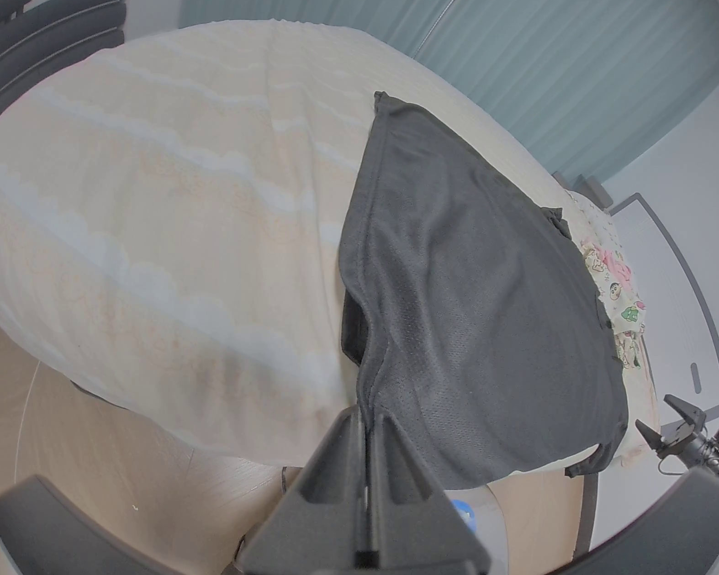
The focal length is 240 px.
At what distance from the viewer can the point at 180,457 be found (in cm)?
31.4

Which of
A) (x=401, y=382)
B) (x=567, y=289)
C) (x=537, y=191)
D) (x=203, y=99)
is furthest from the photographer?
(x=537, y=191)

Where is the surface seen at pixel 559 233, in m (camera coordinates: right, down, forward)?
(0.388, -0.106, 0.371)

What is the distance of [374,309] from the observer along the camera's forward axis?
119 millimetres

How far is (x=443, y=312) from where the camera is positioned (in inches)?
5.47

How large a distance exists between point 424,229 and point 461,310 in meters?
0.064

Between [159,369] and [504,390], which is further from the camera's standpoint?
[504,390]

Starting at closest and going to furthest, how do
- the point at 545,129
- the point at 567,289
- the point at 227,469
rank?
the point at 567,289 < the point at 227,469 < the point at 545,129

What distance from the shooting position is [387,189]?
179mm

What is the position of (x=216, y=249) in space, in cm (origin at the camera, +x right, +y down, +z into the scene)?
(-6.5, -1.7, 9.7)

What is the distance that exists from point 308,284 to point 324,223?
4.7 cm

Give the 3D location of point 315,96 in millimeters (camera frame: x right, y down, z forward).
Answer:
(-47, -201, 208)

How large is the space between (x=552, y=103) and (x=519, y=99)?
23.9cm

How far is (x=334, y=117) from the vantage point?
0.655 feet

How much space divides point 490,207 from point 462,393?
0.231 meters

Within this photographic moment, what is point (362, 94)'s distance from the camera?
26.9 centimetres

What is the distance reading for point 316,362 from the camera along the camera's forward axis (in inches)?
3.95

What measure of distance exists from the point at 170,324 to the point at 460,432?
0.489ft

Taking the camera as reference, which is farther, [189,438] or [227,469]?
[227,469]

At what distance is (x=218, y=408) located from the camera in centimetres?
8.4

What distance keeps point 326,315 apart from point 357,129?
7.57 inches

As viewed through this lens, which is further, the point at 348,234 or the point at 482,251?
the point at 482,251

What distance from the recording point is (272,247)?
0.111m
